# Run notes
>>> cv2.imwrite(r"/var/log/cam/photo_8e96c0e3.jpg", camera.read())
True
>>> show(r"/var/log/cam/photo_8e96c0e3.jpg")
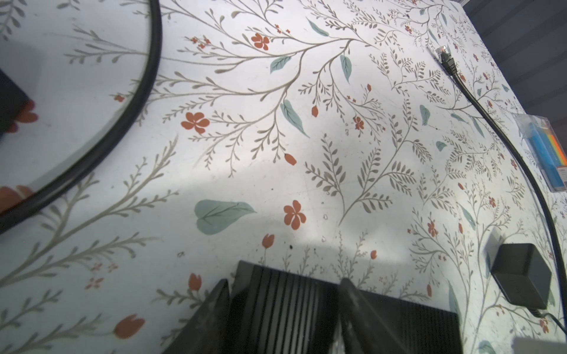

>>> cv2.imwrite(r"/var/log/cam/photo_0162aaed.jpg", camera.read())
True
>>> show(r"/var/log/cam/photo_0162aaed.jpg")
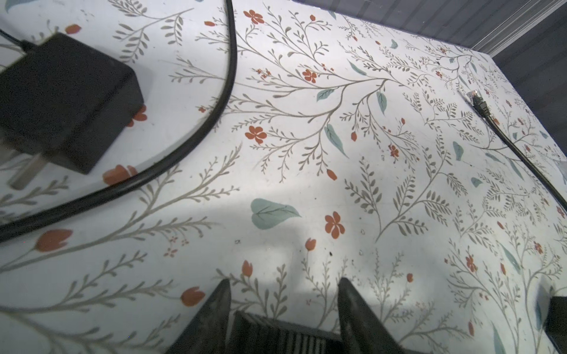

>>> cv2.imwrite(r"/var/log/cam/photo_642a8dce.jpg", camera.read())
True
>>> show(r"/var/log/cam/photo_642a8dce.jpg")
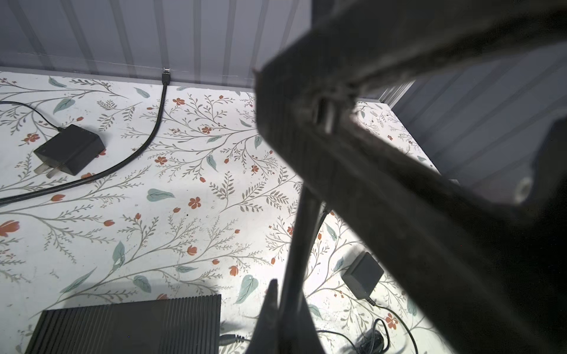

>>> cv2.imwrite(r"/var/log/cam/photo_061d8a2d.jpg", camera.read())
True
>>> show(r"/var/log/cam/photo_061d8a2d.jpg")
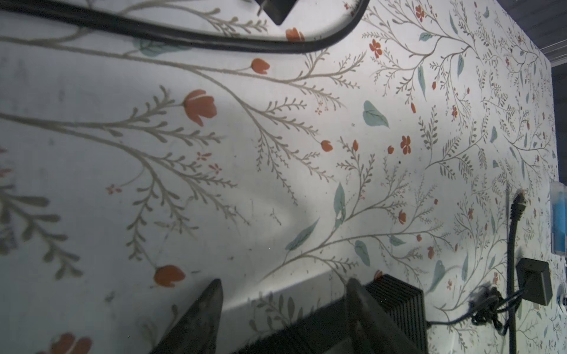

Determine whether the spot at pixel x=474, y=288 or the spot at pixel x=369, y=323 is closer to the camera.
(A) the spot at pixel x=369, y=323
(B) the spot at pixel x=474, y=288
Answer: A
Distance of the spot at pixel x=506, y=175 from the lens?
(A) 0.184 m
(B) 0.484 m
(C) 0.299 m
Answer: C
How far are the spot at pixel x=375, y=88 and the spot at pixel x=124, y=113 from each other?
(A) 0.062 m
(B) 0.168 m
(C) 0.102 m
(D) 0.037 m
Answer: B
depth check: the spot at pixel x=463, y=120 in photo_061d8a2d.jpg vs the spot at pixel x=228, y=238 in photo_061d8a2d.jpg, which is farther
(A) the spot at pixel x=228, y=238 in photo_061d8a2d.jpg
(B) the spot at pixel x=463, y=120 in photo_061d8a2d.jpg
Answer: B
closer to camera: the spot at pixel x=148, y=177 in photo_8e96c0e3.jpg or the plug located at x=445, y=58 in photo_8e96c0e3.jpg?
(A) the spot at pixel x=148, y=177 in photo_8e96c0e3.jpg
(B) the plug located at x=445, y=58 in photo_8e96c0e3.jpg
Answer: A
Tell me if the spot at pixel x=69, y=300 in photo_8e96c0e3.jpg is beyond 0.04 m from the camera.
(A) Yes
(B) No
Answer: A
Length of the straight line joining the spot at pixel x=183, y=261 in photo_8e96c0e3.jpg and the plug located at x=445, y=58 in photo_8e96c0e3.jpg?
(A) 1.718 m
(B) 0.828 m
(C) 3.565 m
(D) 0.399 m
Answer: D
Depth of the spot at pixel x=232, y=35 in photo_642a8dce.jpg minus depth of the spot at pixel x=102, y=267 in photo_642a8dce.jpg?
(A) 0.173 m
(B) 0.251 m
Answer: A
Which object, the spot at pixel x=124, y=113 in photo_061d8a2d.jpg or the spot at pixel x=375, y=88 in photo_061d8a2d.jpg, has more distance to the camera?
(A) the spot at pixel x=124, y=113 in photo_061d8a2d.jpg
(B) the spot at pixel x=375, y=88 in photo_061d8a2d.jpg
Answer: B
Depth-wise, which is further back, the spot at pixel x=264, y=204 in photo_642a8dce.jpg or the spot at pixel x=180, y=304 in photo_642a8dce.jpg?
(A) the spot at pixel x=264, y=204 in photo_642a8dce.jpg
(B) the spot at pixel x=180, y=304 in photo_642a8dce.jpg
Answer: A
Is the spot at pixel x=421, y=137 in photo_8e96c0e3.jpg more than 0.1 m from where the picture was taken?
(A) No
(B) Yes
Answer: B
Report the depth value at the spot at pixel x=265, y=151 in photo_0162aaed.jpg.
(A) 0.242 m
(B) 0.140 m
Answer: B
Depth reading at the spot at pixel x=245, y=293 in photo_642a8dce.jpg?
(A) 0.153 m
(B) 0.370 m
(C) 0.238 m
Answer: C
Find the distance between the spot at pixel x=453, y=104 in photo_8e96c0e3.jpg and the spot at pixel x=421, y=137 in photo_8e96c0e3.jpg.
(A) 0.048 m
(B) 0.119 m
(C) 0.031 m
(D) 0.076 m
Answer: B
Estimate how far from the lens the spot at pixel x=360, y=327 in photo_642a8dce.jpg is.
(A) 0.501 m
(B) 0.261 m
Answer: B
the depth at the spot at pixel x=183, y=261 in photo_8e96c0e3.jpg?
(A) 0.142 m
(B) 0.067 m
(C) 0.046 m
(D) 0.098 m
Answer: D
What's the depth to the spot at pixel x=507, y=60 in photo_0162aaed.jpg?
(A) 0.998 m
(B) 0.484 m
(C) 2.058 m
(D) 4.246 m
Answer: B
